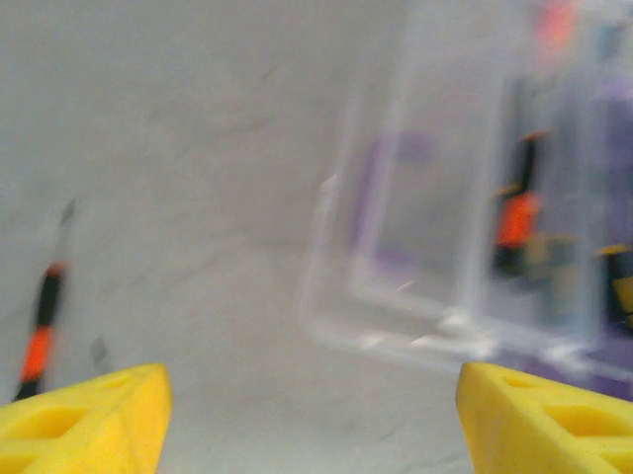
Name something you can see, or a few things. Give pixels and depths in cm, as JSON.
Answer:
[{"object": "loose screwdriver", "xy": [42, 326], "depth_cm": 27.1}, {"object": "lid", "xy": [434, 228], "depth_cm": 34.2}]

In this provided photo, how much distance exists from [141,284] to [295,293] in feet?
0.388

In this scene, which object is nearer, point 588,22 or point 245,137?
point 245,137

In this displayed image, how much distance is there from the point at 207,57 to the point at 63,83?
12.7 centimetres

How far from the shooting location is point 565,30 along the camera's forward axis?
1.367 ft

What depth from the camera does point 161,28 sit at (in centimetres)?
36.6

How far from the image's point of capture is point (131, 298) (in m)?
0.293

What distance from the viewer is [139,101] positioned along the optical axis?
0.341 metres

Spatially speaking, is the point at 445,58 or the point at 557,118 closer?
the point at 557,118

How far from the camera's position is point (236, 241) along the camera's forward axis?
316 millimetres

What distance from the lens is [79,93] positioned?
1.103ft

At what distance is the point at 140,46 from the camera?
1.172 ft

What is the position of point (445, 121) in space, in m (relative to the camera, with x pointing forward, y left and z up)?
(0.376, -0.131, 0.113)

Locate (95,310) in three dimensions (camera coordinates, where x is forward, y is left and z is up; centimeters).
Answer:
(28.8, 16.1, -5.4)

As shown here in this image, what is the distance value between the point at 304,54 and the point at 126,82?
167mm

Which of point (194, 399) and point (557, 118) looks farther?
point (557, 118)

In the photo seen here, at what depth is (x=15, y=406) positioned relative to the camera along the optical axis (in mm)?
69

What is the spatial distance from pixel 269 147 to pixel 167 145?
3.44 inches
